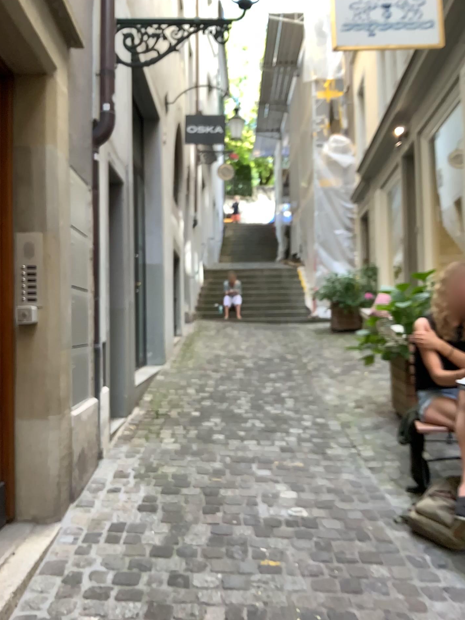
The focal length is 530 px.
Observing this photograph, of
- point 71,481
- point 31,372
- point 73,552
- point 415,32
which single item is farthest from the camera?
point 415,32

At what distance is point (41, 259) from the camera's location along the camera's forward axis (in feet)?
8.21

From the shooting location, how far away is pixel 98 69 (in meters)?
3.31

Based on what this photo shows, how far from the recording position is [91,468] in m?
3.04

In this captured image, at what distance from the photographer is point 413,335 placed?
2.88 meters

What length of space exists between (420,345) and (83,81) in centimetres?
243

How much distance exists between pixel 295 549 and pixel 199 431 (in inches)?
67.7

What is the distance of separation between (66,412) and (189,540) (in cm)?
84

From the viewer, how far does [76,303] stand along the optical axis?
9.64 feet

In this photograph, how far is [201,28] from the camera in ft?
12.3

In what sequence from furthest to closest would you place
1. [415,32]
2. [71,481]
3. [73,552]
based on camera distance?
[415,32] > [71,481] > [73,552]

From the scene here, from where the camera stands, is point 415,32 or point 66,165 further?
point 415,32

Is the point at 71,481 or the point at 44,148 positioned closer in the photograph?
the point at 44,148

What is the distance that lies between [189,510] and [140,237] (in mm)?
2818

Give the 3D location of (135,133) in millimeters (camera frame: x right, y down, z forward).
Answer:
(-880, -1597, 4806)

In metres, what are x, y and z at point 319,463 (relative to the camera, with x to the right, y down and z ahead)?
(0.55, 0.97, 3.35)

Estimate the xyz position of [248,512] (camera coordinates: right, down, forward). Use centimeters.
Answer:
(8, 101, 264)

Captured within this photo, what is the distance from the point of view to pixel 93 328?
129 inches

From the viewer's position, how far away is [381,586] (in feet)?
6.82

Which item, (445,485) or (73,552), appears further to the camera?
(445,485)

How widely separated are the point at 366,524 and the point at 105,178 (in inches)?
103

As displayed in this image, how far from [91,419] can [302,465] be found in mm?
1322

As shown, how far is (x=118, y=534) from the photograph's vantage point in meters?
2.38
